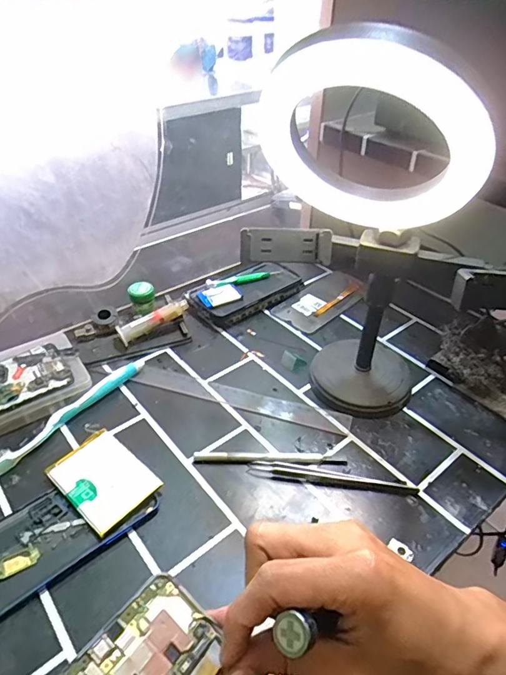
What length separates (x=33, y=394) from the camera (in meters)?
0.446

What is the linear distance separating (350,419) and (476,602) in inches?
9.06

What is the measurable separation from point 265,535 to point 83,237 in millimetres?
397

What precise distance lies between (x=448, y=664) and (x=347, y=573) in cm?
6.2

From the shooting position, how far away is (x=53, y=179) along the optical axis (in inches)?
18.17

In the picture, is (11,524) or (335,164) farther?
(335,164)

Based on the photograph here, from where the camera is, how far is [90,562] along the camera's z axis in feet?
1.145

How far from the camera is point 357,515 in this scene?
14.95 inches

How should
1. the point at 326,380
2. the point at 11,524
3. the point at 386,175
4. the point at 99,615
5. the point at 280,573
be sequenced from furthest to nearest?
the point at 386,175, the point at 326,380, the point at 11,524, the point at 99,615, the point at 280,573

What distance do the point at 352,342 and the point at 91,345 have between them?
0.301 metres

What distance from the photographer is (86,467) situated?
401mm

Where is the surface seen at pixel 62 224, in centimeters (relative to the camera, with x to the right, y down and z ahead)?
(-20.2, -11.9, 48.6)

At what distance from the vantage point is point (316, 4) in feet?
1.697

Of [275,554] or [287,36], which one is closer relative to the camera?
[275,554]

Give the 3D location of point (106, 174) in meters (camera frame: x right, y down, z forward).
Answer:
(-0.156, -0.174, 0.489)

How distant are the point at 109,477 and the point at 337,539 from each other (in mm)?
237

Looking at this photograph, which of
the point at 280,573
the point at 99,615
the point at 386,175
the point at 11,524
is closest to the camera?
the point at 280,573

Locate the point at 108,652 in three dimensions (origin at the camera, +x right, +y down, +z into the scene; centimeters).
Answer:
(-6.4, 14.0, 20.5)

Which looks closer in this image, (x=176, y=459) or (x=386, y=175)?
(x=176, y=459)

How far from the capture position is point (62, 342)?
50.9 centimetres

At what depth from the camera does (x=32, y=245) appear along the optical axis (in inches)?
18.75

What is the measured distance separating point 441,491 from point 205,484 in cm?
20.6

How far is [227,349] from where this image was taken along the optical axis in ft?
1.798
